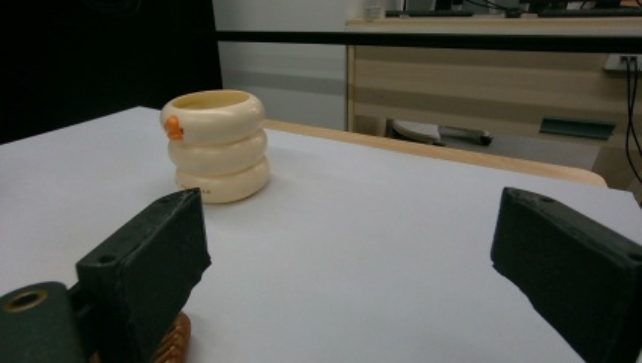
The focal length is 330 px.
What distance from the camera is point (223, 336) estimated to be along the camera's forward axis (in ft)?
0.673

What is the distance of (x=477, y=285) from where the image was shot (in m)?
0.236

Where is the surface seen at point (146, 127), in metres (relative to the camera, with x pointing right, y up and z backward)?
(-0.303, 0.093, -0.569)

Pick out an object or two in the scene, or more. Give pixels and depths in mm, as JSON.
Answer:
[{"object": "cup", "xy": [215, 144], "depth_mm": 313}]

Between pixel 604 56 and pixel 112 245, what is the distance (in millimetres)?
1446

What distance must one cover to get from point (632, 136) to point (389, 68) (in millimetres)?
889

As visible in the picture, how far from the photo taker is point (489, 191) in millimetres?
353

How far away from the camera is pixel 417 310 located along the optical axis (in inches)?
8.57

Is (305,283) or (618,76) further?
(618,76)

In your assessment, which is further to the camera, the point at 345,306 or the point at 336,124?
the point at 336,124

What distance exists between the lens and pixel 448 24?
122.6 centimetres

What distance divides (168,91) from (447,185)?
50.27 inches

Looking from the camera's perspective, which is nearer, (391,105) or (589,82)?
(589,82)

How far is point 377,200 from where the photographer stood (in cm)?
34.3

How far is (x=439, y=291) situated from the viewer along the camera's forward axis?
0.763 ft

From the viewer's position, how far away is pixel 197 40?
4.796ft

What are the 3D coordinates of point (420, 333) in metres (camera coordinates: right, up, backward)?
(0.062, -0.094, -0.203)

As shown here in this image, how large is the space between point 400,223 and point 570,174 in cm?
27.5
